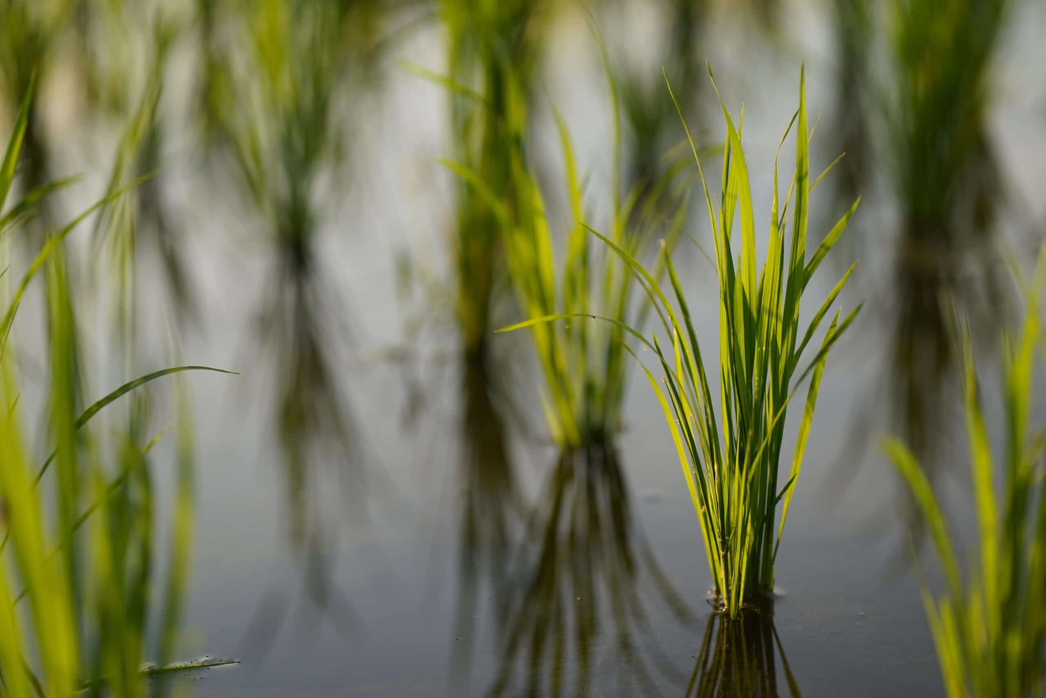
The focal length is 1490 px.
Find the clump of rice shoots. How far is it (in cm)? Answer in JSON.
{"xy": [744, 373], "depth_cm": 90.4}
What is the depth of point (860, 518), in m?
1.08
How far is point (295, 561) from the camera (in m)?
1.07
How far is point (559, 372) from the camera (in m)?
1.16
